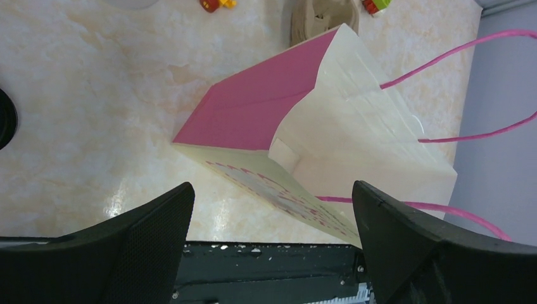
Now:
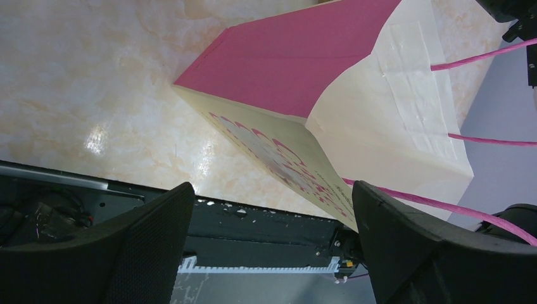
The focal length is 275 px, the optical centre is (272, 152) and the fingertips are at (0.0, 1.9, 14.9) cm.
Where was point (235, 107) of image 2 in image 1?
[221, 152]
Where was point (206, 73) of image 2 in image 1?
[197, 128]
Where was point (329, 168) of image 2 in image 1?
[303, 190]
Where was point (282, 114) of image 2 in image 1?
[251, 151]
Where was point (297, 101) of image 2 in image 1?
[262, 138]
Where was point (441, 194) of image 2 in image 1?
[431, 197]
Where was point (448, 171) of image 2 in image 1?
[433, 175]
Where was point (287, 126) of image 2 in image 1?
[259, 159]
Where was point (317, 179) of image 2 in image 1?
[305, 203]
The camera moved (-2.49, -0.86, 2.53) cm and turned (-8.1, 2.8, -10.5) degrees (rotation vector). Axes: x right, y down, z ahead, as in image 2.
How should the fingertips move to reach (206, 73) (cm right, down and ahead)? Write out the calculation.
Same point in image 1: (197, 128)
Lens distortion: small
Corrected for the turn = (197, 128) rotated by (8.1, -2.8, 10.5) degrees = (190, 72)
Disparity in x = 190 - 206 = -16 px
Pixels from centre = 190 - 272 = -82 px
Depth = (focal length × move right - pixels from centre × move ahead) / disparity = (275 × (-2.49) - (-82) × 2.53) / (-16) = (-684.75 - (-207.46)) / (-16) = -477.29 / (-16) = 29.8 cm
Right of the camera = (x - centre x) × depth / focal length = (206 - 272) × 29.8 / 275 = -7.2 cm
Down from the camera = (y - centre y) × depth / focal length = (73 - 152) × 29.8 / 275 = -8.6 cm
Offset = (right, down, depth) - fingertips = (-7.2, -8.6, 29.8) - (0.0, 1.9, 14.9) = (-7.2, -10.5, 14.9) cm
Is that point where the fingertips would close? no
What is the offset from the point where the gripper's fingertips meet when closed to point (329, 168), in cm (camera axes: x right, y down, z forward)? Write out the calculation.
Same point in image 1: (303, 190)
Lens distortion: small
Corrected for the turn = (303, 190) rotated by (8.1, -2.8, 10.5) degrees = (285, 155)
Disparity in x = 285 - 329 = -44 px
Pixels from centre = 285 - 272 = 13 px
Depth = (focal length × move right - pixels from centre × move ahead) / disparity = (275 × (-2.49) - 13 × 2.53) / (-44) = (-684.75 - 32.89) / (-44) = -717.64 / (-44) = 16.3 cm
Right of the camera = (x - centre x) × depth / focal length = (329 - 272) × 16.3 / 275 = 3.4 cm
Down from the camera = (y - centre y) × depth / focal length = (168 - 152) × 16.3 / 275 = 0.9 cm
Offset = (right, down, depth) - fingertips = (3.4, 0.9, 16.3) - (0.0, 1.9, 14.9) = (3.4, -1.0, 1.4) cm
Is that point where the fingertips would close? no
